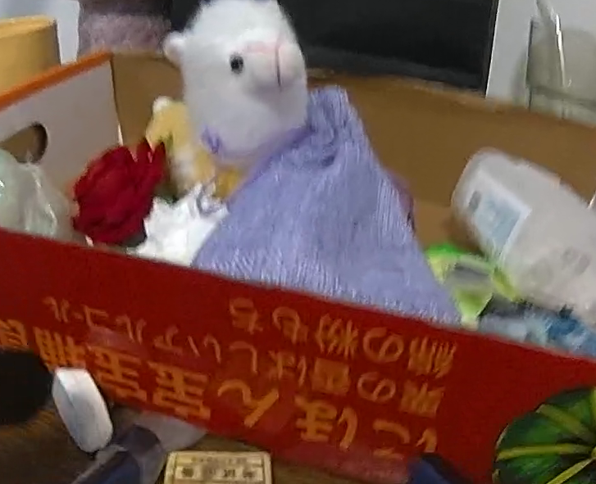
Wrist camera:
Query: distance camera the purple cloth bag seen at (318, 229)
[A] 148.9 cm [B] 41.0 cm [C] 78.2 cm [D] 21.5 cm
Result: D
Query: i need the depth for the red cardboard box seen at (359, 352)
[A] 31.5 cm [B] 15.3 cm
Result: B
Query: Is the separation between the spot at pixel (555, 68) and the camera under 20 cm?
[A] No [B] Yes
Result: A
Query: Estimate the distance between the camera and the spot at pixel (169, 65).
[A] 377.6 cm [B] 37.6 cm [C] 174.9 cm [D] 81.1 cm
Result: B
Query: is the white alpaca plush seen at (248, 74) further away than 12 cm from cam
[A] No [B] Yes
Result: B
